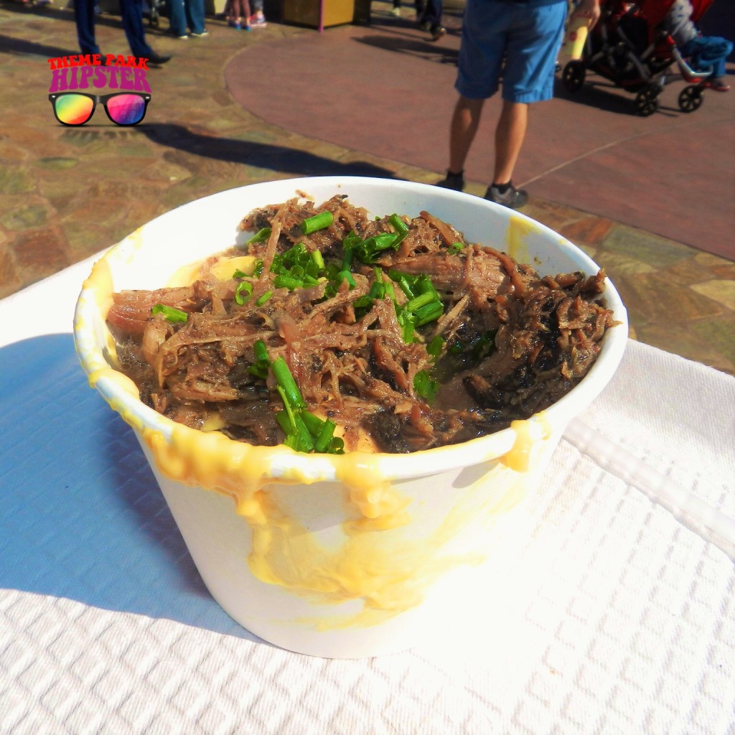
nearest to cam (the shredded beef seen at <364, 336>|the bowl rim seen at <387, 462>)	bowl rim
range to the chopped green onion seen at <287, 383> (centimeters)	18.9
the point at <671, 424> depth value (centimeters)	28.2
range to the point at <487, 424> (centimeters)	19.6
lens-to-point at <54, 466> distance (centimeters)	25.7
